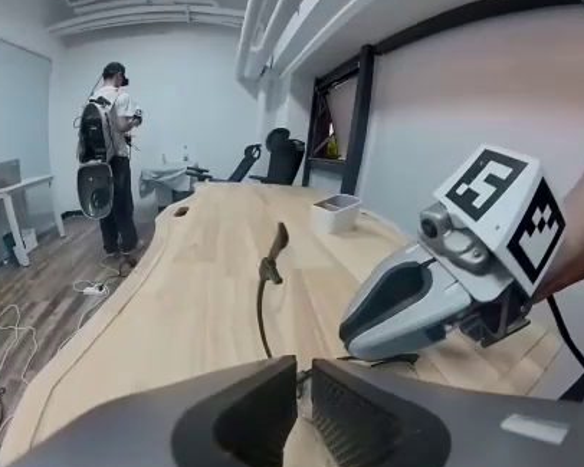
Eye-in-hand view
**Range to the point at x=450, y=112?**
The range from the camera to the point at x=450, y=112 is 84.2 cm.

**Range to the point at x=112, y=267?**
The range from the camera to the point at x=112, y=267 is 171.8 cm.

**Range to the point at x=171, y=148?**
The range from the camera to the point at x=171, y=148 is 292.4 cm.

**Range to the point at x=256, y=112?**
The range from the camera to the point at x=256, y=112 is 305.6 cm.

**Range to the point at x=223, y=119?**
The range from the camera to the point at x=223, y=119 is 304.0 cm.

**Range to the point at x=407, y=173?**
The range from the camera to the point at x=407, y=173 is 115.2 cm.

